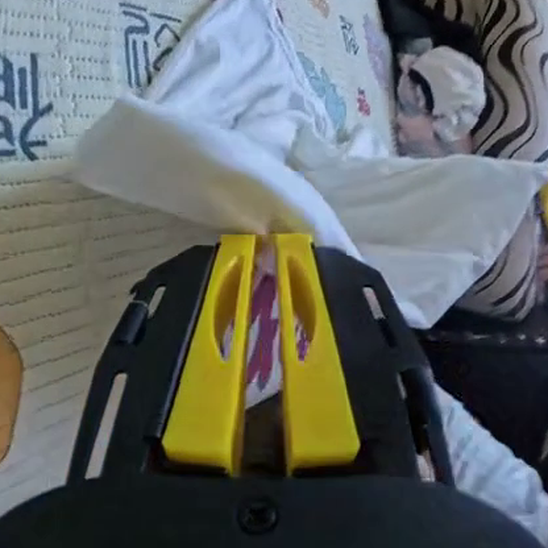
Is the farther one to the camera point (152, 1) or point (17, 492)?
point (152, 1)

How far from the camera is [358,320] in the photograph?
89 millimetres

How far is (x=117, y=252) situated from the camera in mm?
229

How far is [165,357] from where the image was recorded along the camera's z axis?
0.262 ft

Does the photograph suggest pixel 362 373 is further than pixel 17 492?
No

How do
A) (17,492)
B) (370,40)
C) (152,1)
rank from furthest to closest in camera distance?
(370,40) → (152,1) → (17,492)

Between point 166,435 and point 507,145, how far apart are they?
86.6 cm

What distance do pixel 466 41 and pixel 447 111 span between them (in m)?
0.28

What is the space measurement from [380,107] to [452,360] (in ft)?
1.91

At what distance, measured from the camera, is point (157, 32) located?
233 millimetres

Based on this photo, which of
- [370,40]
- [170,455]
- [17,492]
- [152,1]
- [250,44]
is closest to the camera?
[170,455]

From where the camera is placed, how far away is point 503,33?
699 millimetres

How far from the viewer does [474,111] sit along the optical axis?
2.164 ft

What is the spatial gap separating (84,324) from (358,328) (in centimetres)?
18.6

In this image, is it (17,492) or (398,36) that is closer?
(17,492)

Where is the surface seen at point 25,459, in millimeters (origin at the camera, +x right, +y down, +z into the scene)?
(-144, 114, 175)

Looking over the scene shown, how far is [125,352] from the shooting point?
8.1 cm

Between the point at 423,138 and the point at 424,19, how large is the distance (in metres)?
0.33

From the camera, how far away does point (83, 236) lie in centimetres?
20.9

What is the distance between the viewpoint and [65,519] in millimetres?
47

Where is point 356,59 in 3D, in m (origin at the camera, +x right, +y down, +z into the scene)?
(0.135, -0.338, 0.518)

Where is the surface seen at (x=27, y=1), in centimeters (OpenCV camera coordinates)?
(-15.3, -16.1, 15.4)

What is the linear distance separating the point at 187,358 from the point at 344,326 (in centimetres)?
3.7
